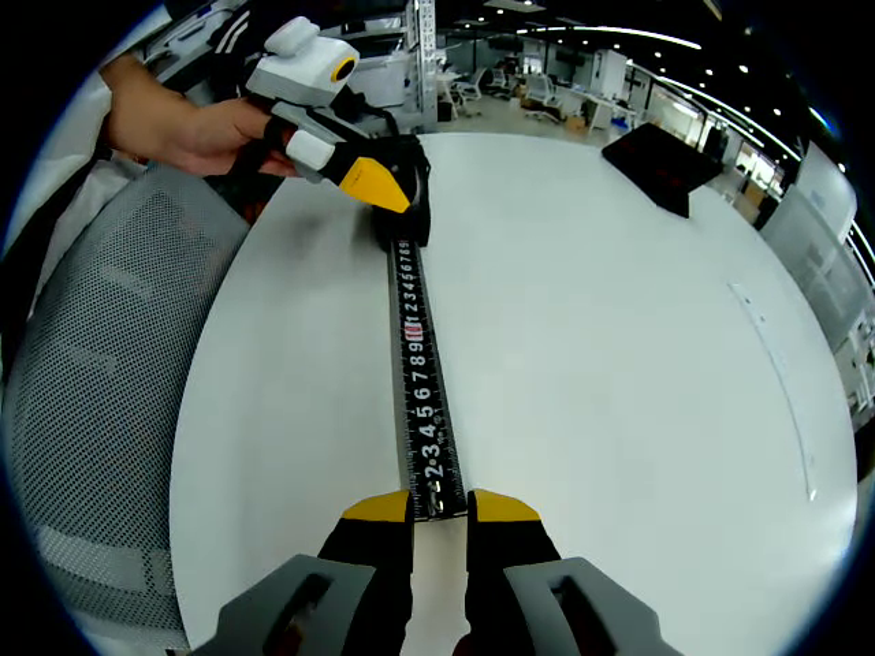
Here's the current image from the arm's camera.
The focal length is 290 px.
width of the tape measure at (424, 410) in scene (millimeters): 25
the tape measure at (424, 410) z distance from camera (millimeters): 139
